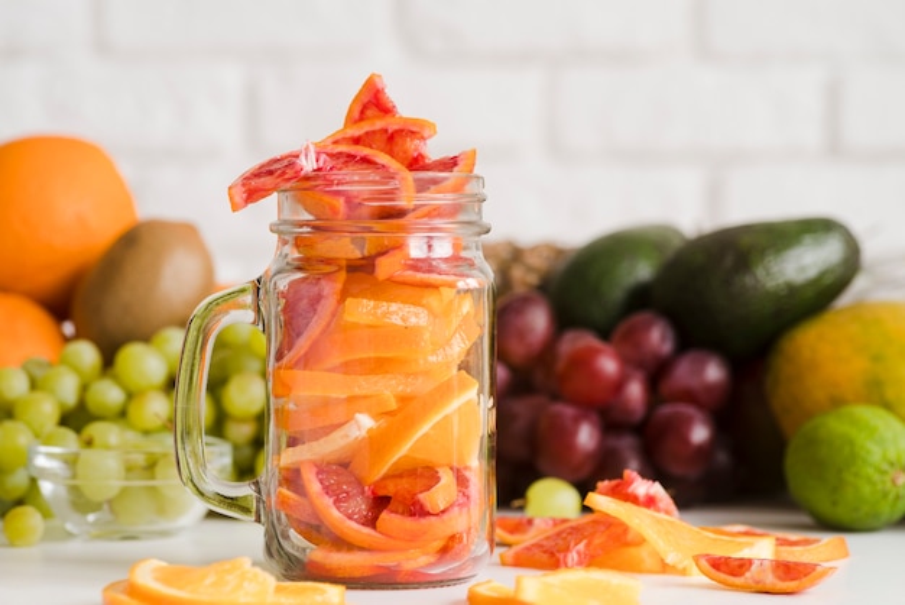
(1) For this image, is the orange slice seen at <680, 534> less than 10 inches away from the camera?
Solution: no
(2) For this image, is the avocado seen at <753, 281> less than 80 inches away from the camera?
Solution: yes
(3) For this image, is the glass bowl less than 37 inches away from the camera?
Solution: yes
